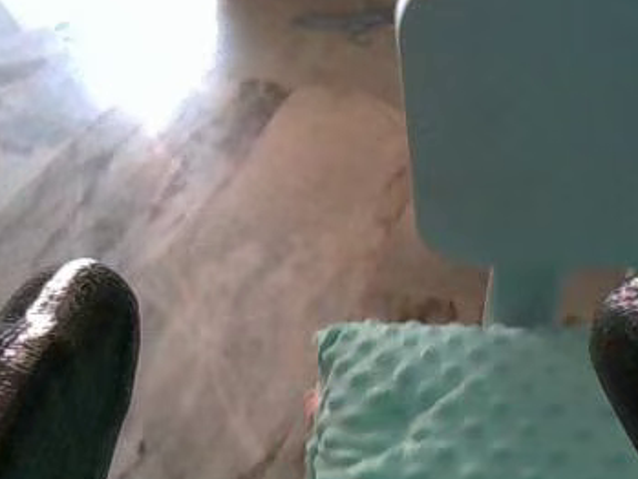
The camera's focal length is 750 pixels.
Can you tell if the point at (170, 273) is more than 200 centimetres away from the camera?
No.
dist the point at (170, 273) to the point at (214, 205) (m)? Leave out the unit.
0.159
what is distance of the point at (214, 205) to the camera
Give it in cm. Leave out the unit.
121.5
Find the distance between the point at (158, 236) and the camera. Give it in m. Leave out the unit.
1.166
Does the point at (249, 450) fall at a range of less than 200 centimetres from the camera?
Yes.
